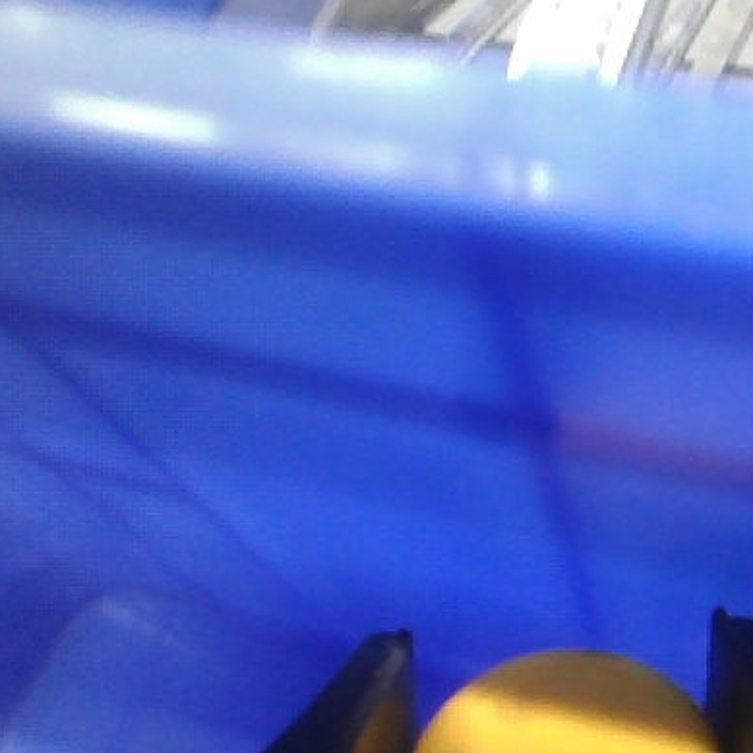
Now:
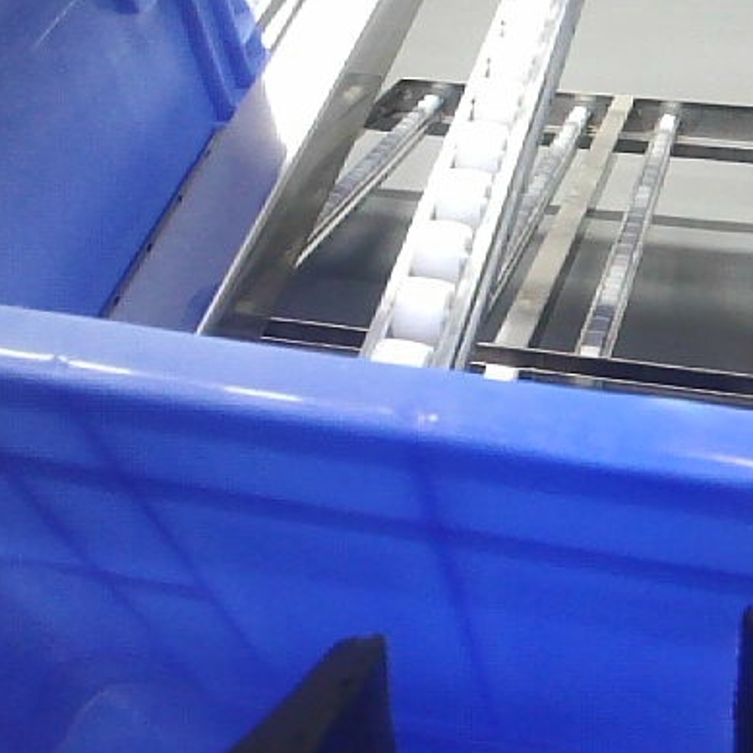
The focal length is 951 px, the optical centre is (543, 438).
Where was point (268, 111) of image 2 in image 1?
out of view
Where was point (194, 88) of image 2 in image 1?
out of view
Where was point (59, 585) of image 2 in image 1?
out of view
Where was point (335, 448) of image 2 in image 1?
[338, 239]
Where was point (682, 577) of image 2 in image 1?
out of view
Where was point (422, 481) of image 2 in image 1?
[517, 320]
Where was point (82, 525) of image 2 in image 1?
out of view
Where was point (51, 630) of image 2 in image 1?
[9, 522]
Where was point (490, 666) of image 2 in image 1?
[612, 636]
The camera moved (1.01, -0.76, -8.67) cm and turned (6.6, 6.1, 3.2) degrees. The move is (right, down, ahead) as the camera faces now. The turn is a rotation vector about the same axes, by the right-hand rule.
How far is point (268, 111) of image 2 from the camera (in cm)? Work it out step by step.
Same point in image 1: out of view, so can't triangulate
Depth by eye ≈ 45.4 cm
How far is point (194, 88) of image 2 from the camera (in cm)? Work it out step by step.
Same point in image 1: out of view, so can't triangulate
Depth by eye ≈ 42.9 cm
